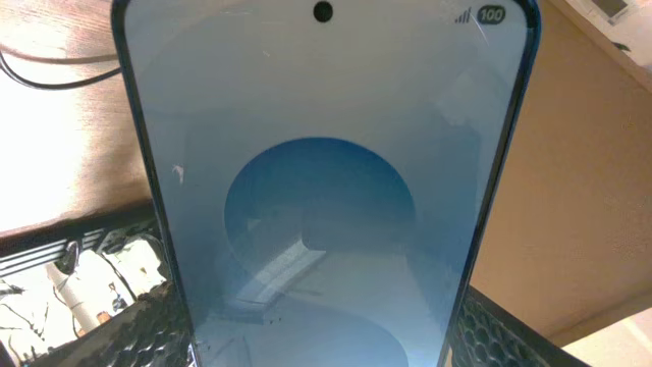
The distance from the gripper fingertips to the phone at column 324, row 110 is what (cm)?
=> 5.7 centimeters from the fingertips.
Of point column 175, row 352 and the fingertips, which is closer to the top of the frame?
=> The fingertips are nearer the top of the frame than point column 175, row 352.
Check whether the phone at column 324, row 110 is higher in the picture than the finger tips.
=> Yes.
